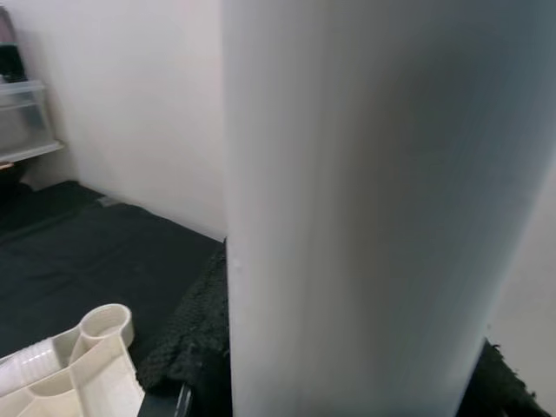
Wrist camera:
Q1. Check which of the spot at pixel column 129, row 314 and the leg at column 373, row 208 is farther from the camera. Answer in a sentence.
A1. In this photo, of the spot at pixel column 129, row 314 and the leg at column 373, row 208, the more distant one is the spot at pixel column 129, row 314.

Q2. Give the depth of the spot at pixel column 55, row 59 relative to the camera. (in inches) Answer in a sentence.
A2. Seen from the camera, the spot at pixel column 55, row 59 lies at a depth of 28.6 inches.

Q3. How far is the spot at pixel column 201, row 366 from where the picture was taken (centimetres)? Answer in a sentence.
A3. Measured from the camera, the spot at pixel column 201, row 366 is 6.2 centimetres away.

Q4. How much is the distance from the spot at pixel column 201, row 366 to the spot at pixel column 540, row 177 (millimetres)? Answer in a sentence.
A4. The actual distance between the spot at pixel column 201, row 366 and the spot at pixel column 540, row 177 is close to 63 millimetres.

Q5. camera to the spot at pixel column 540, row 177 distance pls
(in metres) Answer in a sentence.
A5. From where the picture was taken, the spot at pixel column 540, row 177 is about 0.052 metres away.

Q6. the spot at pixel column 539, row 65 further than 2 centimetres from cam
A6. yes

